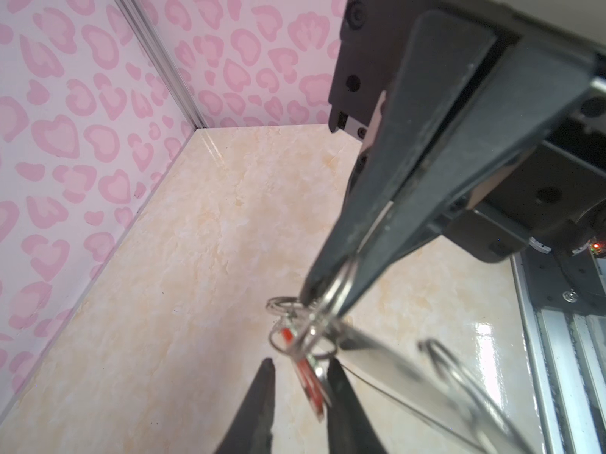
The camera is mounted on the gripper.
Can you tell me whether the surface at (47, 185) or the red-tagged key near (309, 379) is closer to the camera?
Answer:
The red-tagged key near (309, 379)
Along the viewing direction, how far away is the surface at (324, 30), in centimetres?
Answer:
52.4 cm
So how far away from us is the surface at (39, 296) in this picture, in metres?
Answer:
0.445 m
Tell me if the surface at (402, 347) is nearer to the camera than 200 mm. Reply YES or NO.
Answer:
NO
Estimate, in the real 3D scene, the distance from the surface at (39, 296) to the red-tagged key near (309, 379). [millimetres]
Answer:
599 mm
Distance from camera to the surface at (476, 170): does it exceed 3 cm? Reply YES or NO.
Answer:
YES
